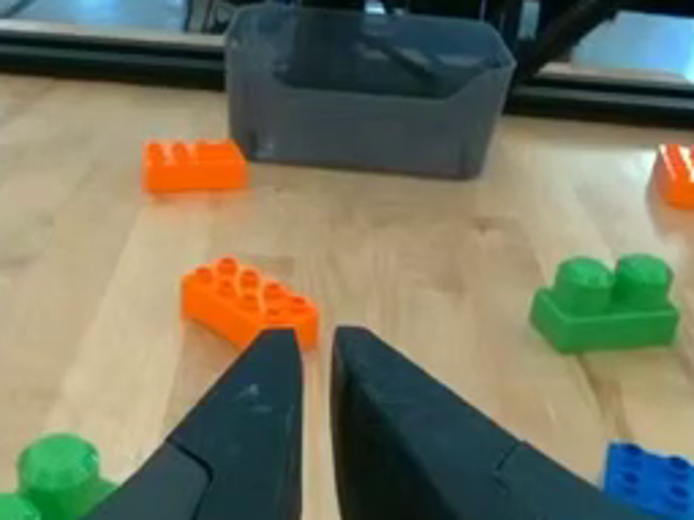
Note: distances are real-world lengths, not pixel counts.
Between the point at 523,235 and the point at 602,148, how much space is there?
0.19m

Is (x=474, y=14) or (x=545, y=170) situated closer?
(x=545, y=170)

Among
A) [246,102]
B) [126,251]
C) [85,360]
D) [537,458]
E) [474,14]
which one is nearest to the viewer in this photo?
[537,458]

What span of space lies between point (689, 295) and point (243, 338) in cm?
25.5

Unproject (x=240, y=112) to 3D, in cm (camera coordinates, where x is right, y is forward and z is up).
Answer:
(-7.4, 59.4, 10.0)

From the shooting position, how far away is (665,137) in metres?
0.74

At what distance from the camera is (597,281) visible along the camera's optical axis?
0.44 m

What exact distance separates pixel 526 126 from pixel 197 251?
34.6cm

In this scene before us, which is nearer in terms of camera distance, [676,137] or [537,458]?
[537,458]

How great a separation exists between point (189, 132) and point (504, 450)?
59.5cm

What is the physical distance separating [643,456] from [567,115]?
46.1 centimetres

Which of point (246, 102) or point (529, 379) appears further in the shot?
point (246, 102)

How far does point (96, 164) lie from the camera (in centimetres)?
57.8

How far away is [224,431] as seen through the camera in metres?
0.08

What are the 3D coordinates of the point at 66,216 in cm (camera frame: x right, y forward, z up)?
(-16.8, 51.0, 2.6)

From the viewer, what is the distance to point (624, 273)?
0.45 metres

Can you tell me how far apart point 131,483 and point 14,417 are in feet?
1.01

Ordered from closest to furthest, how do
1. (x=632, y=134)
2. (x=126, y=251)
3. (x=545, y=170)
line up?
(x=126, y=251) < (x=545, y=170) < (x=632, y=134)

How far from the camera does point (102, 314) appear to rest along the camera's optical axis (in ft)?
1.39

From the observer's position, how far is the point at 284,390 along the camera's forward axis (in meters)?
0.09

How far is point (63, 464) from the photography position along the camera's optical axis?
0.28 metres

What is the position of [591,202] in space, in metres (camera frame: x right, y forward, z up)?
(0.159, 0.607, 0.038)

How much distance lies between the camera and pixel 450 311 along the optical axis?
464 mm
